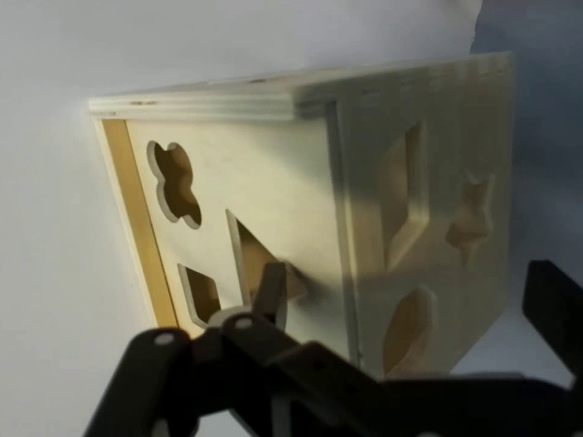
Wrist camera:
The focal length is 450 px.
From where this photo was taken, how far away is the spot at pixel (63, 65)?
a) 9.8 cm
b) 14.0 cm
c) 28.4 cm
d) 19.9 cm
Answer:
d) 19.9 cm
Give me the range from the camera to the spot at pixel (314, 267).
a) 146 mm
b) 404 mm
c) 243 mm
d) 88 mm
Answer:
a) 146 mm
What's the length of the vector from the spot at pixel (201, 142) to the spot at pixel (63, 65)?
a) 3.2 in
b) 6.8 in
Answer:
a) 3.2 in
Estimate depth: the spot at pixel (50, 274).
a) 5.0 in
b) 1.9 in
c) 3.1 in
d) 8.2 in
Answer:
d) 8.2 in
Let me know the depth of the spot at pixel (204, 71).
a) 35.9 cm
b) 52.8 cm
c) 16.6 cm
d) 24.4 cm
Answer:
d) 24.4 cm
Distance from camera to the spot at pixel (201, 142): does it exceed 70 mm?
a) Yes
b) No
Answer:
a) Yes
